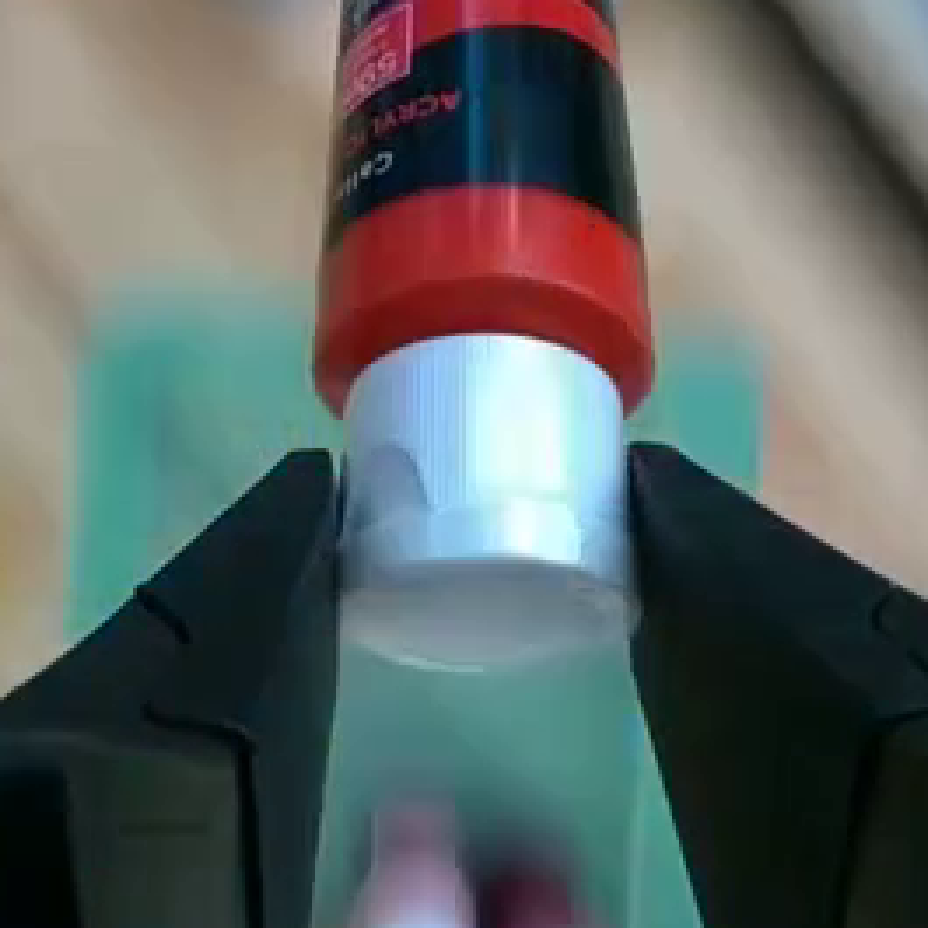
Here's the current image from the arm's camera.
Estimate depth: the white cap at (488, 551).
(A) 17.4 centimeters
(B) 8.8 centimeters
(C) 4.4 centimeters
B
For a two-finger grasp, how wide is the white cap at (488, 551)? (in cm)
2.3 centimeters.
